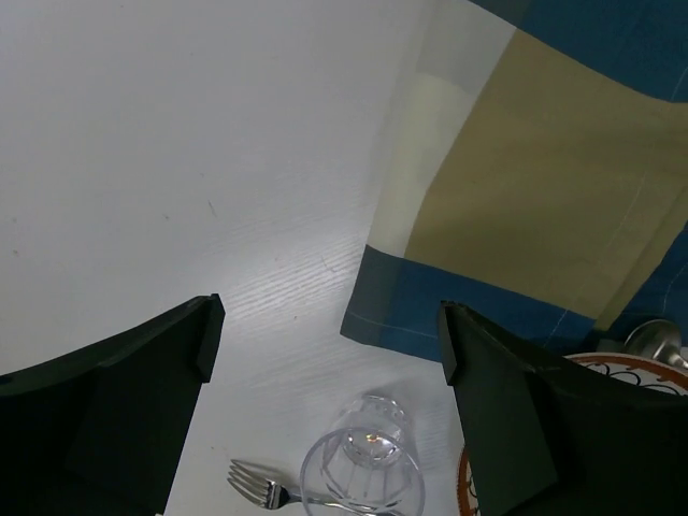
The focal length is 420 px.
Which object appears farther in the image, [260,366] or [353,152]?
[260,366]

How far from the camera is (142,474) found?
3.94 inches

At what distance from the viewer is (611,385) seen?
0.076m

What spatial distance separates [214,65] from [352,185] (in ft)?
0.542

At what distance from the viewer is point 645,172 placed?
261 mm

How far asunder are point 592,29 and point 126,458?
38.6 cm

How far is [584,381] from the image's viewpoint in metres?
0.078

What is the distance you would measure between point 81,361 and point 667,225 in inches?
12.54

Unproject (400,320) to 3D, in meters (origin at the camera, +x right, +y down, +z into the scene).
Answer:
(0.045, 0.047, 0.336)

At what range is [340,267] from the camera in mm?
360

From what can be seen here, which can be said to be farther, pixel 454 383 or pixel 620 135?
pixel 620 135

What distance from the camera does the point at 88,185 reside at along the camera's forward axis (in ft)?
1.306

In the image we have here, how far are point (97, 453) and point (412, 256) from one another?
26.1 centimetres

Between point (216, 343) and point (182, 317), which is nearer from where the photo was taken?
point (182, 317)

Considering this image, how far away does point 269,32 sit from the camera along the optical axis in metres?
0.361

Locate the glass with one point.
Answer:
(364, 463)

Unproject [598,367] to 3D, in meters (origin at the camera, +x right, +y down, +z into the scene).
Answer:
(0.185, 0.077, 0.305)

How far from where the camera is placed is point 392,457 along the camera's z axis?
1.161 ft

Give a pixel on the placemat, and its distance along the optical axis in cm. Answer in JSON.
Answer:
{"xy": [538, 194], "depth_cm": 29.1}
